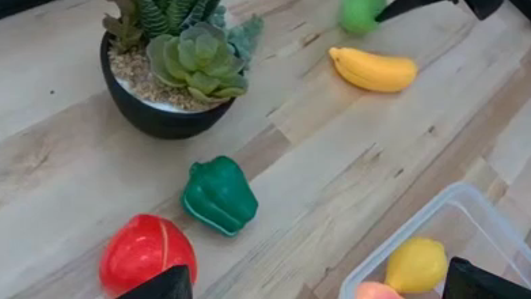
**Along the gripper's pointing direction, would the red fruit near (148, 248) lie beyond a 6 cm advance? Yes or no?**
Yes

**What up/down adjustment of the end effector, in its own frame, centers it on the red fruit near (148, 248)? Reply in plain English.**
The TCP, moving up or down in gripper coordinates to center on the red fruit near (148, 248), needs to go 5.9 cm down.

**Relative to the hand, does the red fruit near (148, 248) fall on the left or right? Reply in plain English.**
Horizontally, the red fruit near (148, 248) is offset from the gripper to the left.

